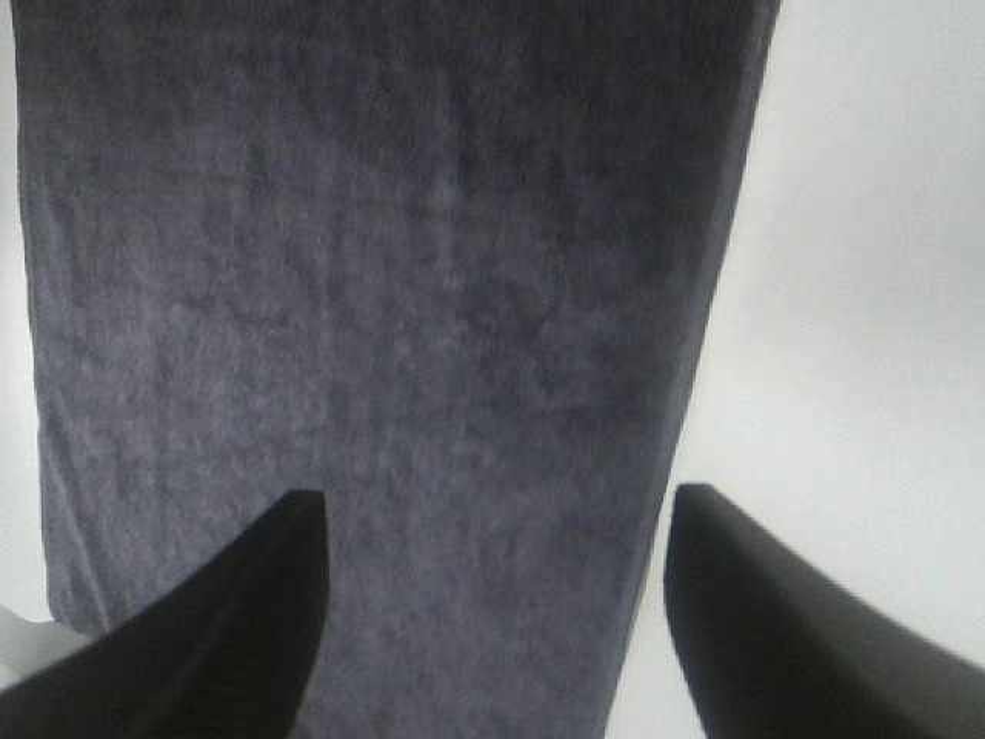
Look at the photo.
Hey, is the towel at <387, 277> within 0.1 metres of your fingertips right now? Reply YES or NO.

NO

